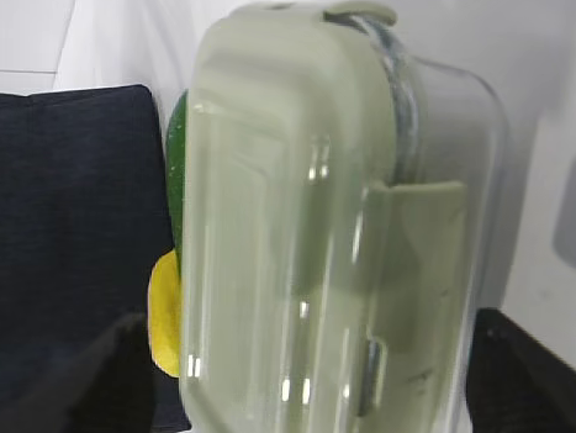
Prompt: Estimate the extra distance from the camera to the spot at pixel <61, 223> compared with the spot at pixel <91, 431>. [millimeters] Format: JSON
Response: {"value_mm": 274}

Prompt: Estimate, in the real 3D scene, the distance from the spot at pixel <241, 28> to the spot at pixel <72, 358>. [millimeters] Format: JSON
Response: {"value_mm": 259}

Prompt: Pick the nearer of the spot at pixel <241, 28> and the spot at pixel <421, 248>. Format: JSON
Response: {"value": "spot at pixel <421, 248>"}

